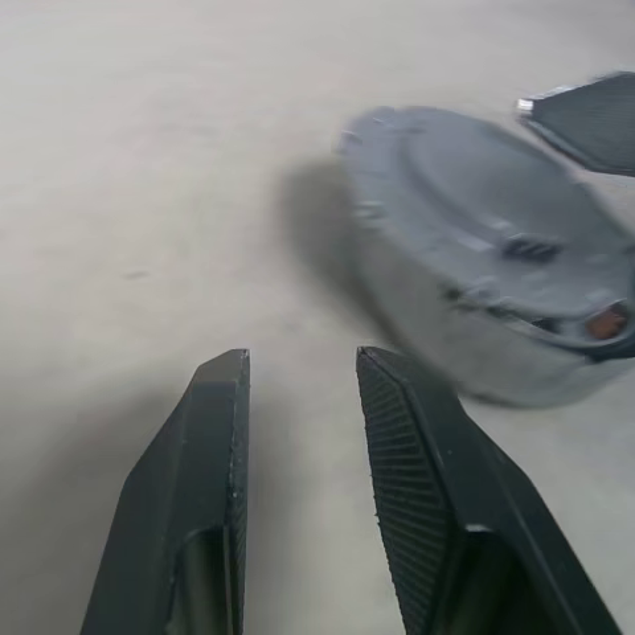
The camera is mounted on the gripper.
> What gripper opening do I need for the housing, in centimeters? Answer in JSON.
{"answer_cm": 10.1}
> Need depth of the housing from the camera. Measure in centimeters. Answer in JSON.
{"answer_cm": 12.4}
